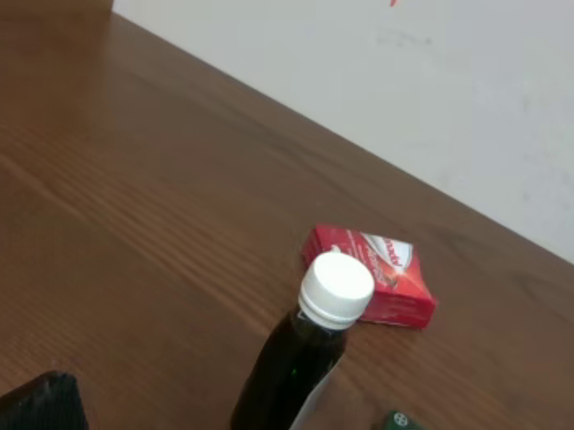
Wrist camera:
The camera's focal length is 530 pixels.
the red box at (x=404, y=304) left/right of gripper - Right.
the dark bottle at (x=304, y=348) fingertip range - 5 inches.
the red box at (x=404, y=304) range from camera - 15 inches.
forward end effector travel left to the white cap at (x=336, y=292) - 4 inches.
